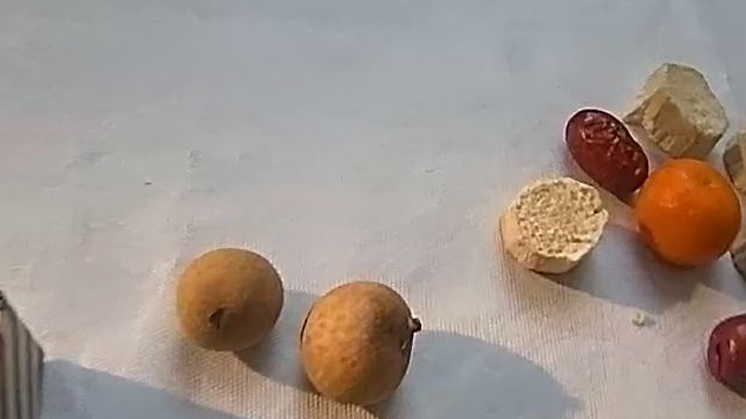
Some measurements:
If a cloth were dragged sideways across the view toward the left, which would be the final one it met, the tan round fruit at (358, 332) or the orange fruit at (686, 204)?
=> The tan round fruit.
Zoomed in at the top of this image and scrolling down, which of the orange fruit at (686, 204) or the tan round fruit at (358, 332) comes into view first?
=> The orange fruit.
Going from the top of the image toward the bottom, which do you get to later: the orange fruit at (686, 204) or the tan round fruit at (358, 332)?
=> The tan round fruit.
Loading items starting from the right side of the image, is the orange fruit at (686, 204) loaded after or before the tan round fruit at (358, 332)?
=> Before.
